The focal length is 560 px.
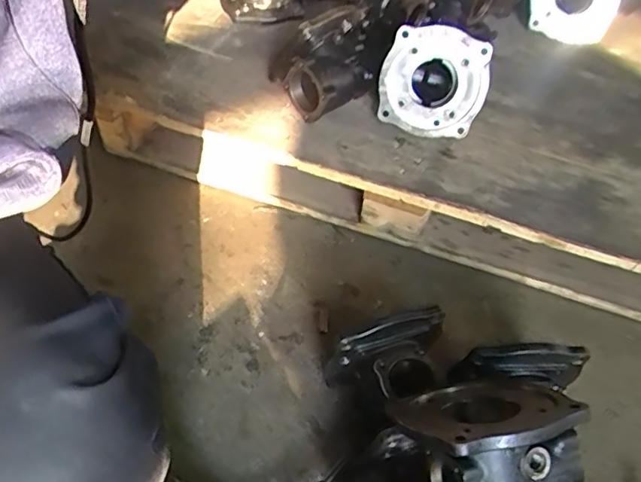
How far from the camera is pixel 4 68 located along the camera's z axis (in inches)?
8.96

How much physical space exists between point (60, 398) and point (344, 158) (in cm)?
65.3

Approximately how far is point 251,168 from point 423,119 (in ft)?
0.929

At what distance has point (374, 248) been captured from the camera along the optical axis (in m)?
0.911

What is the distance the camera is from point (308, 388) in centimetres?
74.5

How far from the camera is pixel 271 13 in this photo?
1.083m

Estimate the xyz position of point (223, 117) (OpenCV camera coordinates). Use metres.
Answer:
(-0.145, -0.186, 0.845)

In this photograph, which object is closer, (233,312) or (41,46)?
(41,46)

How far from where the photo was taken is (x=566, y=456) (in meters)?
0.503

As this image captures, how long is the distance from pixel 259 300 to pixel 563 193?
0.469m

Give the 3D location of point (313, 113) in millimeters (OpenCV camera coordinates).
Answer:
(-11, -192, 846)

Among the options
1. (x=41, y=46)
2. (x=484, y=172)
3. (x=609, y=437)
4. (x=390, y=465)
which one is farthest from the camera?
(x=484, y=172)

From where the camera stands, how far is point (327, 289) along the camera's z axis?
869mm

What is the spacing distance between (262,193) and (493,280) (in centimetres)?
39.8

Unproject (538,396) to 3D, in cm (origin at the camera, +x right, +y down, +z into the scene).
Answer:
(20.8, 14.8, 53.6)

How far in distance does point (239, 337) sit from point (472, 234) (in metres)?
0.394

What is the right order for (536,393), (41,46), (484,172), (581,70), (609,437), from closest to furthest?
(41,46) < (536,393) < (609,437) < (484,172) < (581,70)

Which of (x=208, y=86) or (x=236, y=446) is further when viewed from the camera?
(x=208, y=86)

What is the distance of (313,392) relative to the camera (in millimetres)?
740

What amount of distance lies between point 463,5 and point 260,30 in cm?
37.0

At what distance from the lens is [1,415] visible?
22.0 cm

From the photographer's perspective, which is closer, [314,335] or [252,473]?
[252,473]

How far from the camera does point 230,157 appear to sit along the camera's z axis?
3.031 feet
